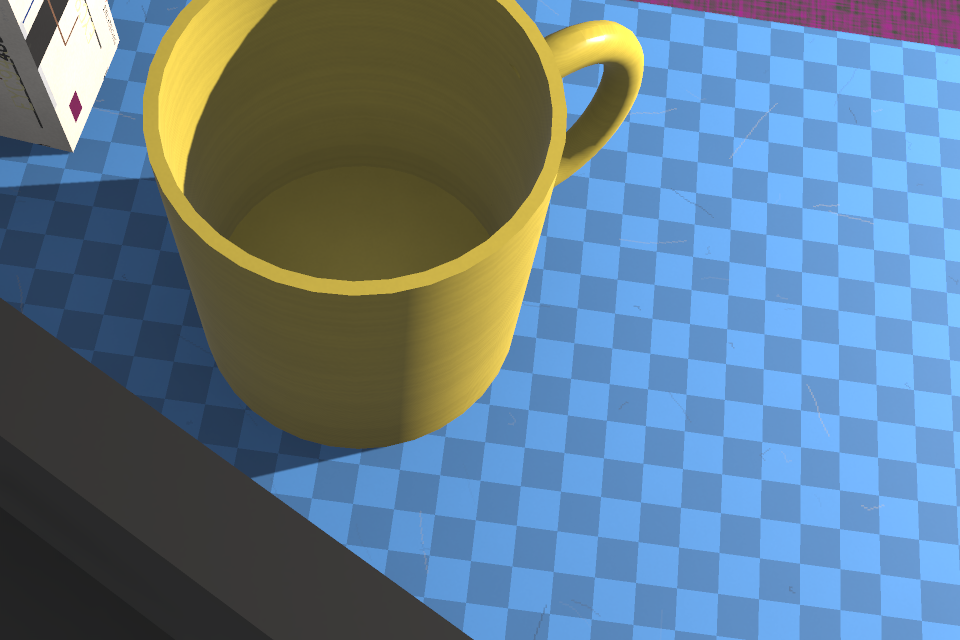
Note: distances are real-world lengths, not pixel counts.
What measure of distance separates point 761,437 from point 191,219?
16.9cm

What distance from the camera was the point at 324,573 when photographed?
135 mm

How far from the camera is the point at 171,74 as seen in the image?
0.252m

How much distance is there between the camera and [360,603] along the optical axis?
134 millimetres

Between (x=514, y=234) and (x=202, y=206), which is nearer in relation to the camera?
(x=514, y=234)

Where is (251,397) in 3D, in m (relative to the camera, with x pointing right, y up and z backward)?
(-0.058, -0.020, -0.308)

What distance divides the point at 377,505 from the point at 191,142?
0.102 metres

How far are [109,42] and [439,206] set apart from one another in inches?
4.24

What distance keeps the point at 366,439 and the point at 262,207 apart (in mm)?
75

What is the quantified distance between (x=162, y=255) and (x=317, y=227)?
0.043 meters

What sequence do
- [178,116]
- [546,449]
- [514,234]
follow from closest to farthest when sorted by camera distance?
[514,234] → [178,116] → [546,449]

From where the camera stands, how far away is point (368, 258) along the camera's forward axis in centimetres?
33.5

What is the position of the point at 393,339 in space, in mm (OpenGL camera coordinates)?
(-18, -4, -252)

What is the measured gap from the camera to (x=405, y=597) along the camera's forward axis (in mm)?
135

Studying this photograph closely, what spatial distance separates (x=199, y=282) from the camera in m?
0.262

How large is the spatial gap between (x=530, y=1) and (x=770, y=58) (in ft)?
0.252

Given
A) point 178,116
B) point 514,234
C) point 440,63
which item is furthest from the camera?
point 440,63

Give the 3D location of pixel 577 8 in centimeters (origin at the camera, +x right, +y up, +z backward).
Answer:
(3.0, 9.7, -38.0)

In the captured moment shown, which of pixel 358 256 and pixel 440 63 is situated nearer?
pixel 440 63

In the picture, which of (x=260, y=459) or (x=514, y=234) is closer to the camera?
(x=514, y=234)

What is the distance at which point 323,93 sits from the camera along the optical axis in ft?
1.020

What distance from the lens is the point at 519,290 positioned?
280 mm

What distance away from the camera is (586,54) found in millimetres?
274
